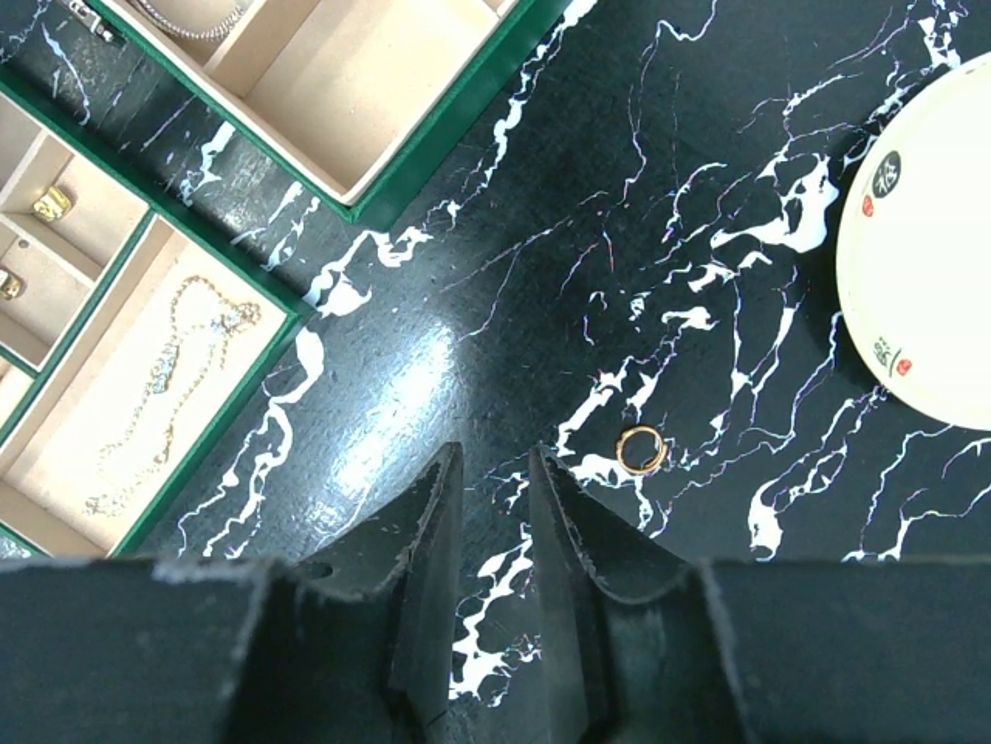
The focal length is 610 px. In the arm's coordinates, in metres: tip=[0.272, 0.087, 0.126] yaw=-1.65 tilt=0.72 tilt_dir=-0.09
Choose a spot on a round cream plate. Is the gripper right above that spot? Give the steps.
Round cream plate: at (929, 262)
Where the gripper would land: (493, 382)
Error right in the picture ~ 0.184 m
Error up in the picture ~ 0.052 m
Picture right, in the arm's axes = (cos(yaw), sin(yaw)) = (cos(-1.65), sin(-1.65)) = (-0.079, -0.997)
Picture up, in the arm's axes = (-sin(yaw), cos(yaw)) = (0.997, -0.079)
Move = error right * picture right + error up * picture up = 0.184 * (-0.079, -0.997) + 0.052 * (0.997, -0.079) = (0.037, -0.188) m
Goal = tip + move = (0.272, 0.087) + (0.037, -0.188) = (0.309, -0.101) m
Length of the move = sqrt(0.037**2 + (-0.188)**2) = 0.192 m
Lined up (within 0.02 m)? 0.192 >= 0.02, so no
